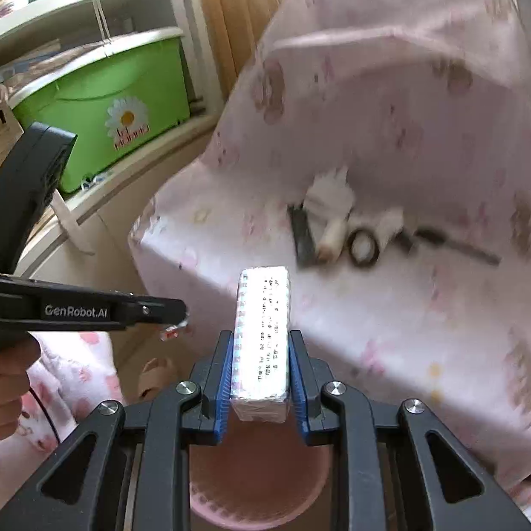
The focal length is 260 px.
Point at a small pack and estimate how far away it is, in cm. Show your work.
Position in the image: (263, 324)
Edges: (233, 342), (288, 345)
Size in the image = √((288 − 233)² + (345 − 342)²) = 55 px
Real size ≈ 2.4 cm
Distance from the camera = focal length × real size / size in the image = 260 × 2.4 / 55 = 11.3 cm
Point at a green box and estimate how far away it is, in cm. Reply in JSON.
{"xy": [108, 111], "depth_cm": 40.7}
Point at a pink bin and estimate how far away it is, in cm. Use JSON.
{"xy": [261, 474], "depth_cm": 43.4}
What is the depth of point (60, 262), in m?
0.412
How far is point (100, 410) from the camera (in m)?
0.059
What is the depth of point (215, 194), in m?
0.358
